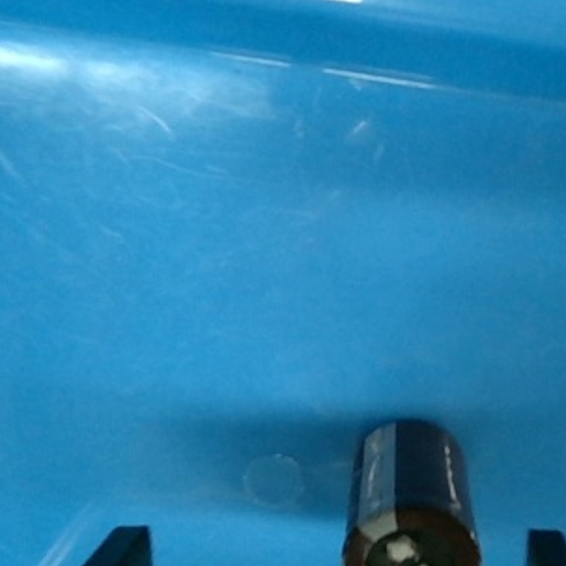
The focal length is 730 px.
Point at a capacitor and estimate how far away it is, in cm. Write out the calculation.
Position in the image: (411, 553)
Endpoints: (348, 520), (473, 520)
Size in pixels = 473 − 348 = 125 px
True size ≈ 2.7 cm
Depth = focal length × true size ÷ size in pixels = 730 × 2.7 ÷ 125 = 15.8 cm
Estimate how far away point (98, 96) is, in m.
0.169
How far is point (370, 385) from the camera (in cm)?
18.8
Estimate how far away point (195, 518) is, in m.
0.201
